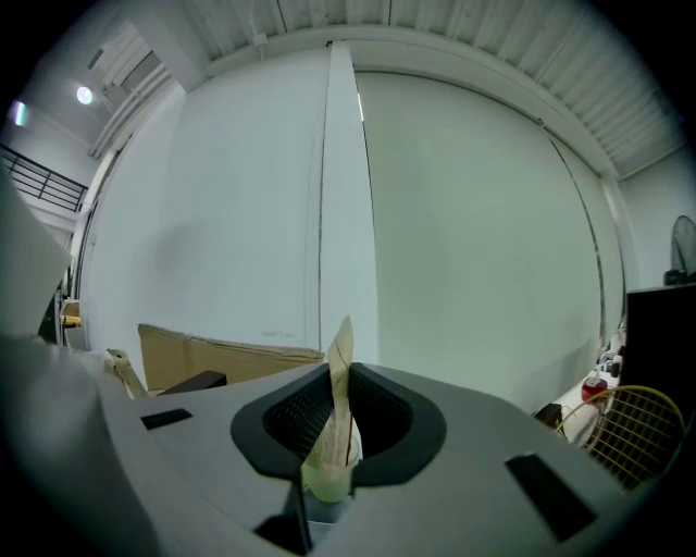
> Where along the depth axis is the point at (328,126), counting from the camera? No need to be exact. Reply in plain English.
Maybe 29 cm.
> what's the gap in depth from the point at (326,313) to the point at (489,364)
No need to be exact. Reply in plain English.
It's 13 cm deeper.
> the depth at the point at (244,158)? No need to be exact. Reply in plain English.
32 cm or so.
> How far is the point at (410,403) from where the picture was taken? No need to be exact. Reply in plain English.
Maybe 5 cm.
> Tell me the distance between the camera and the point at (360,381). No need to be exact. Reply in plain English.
I'd say 9 cm.
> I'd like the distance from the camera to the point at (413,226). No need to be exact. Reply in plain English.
About 43 cm.
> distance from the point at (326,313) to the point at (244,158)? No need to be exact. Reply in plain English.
About 44 cm.
